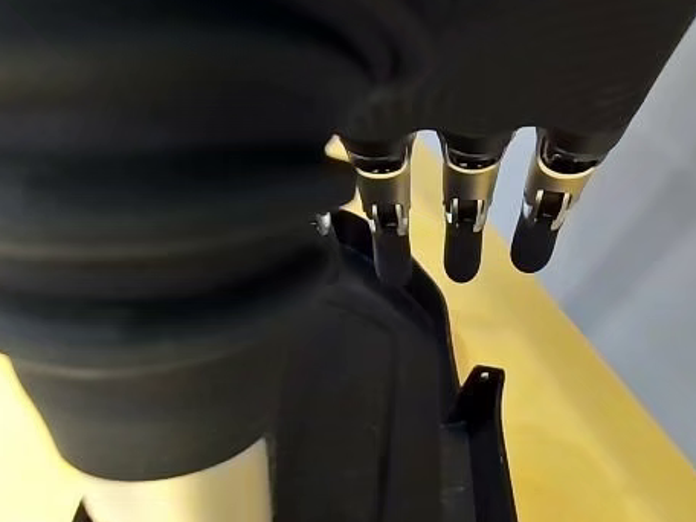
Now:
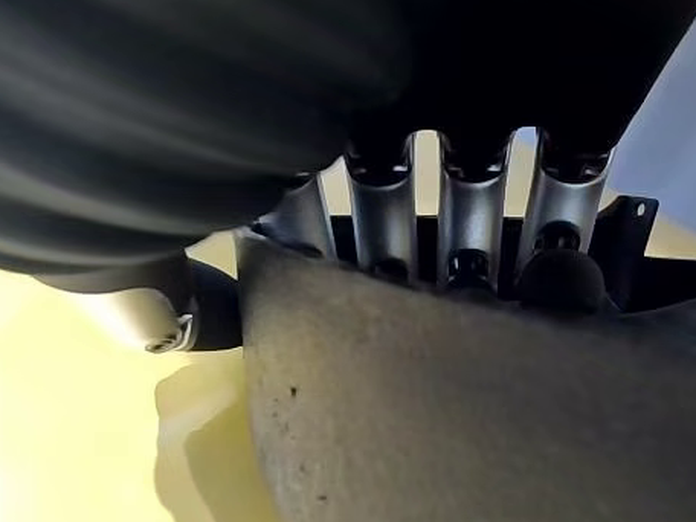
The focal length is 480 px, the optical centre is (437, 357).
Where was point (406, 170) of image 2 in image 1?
on the gripper
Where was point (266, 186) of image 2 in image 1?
on the gripper
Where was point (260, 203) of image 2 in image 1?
on the gripper
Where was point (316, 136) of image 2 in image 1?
on the gripper
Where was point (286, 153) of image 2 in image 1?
on the gripper
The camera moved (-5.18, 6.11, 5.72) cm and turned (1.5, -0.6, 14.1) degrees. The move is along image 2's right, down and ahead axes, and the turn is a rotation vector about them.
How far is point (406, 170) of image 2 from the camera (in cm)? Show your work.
Same point in image 1: it moves with the camera, so can't triangulate
Depth ≈ 10.5 cm
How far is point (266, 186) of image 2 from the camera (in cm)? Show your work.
Same point in image 1: it moves with the camera, so can't triangulate
Depth ≈ 7.6 cm
